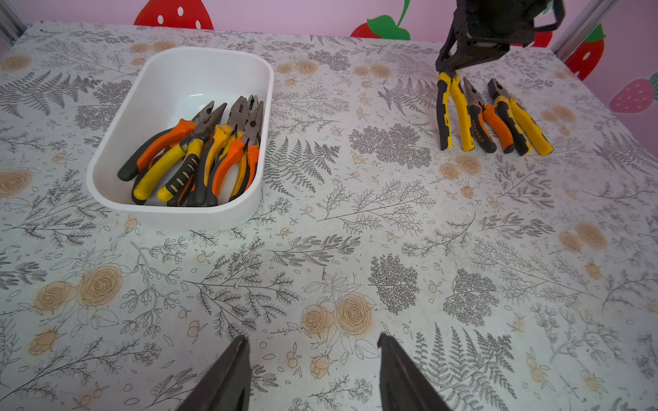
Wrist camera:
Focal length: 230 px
**Given the wrist camera frame, should the end effector be moved up or down to point directly at the pliers at pixel (199, 156)?**
In the camera picture, the jaws need to travel toward the pliers at pixel (199, 156) by going up.

**What's the sideways correction so the jaws line up with the pliers at pixel (199, 156) (cm)?**
Lining my fingers up with the pliers at pixel (199, 156) takes a sideways move of 13.9 cm to the left.

**After going 9.4 cm forward, am I still short of the pliers at pixel (199, 156)?**
Yep

